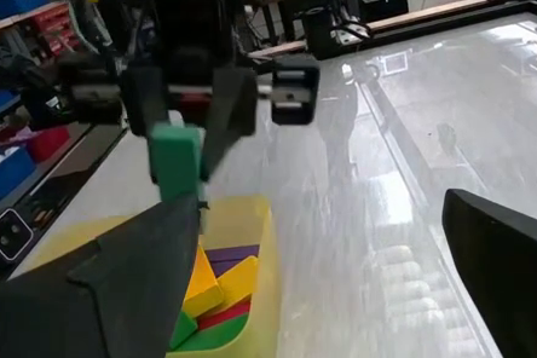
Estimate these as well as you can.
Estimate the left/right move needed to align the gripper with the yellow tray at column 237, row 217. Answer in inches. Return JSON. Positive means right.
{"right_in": -1.7}
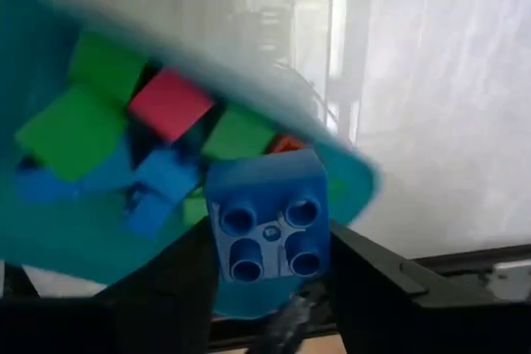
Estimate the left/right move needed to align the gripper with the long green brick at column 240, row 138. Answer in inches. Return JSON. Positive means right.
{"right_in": -0.5}
